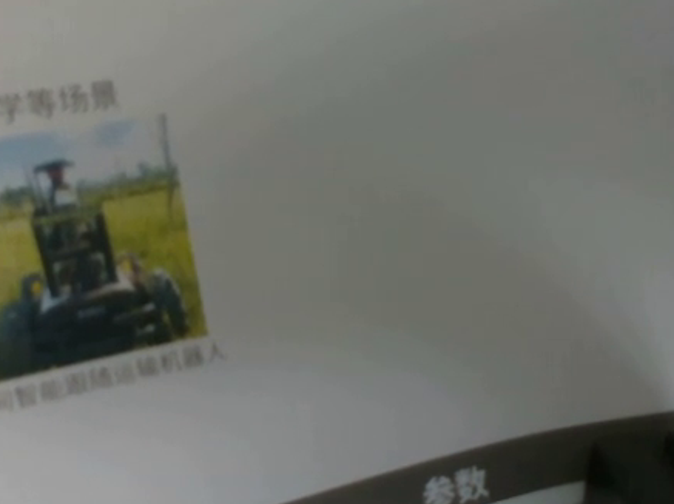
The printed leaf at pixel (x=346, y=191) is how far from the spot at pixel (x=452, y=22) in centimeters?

About 2.7 centimeters

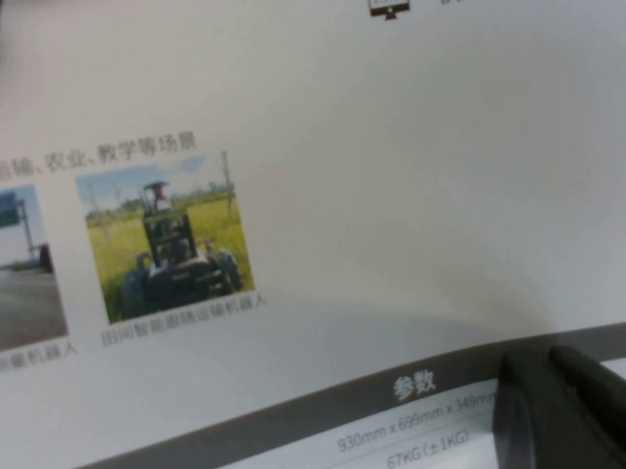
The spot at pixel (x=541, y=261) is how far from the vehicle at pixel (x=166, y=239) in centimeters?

About 8.6 centimeters

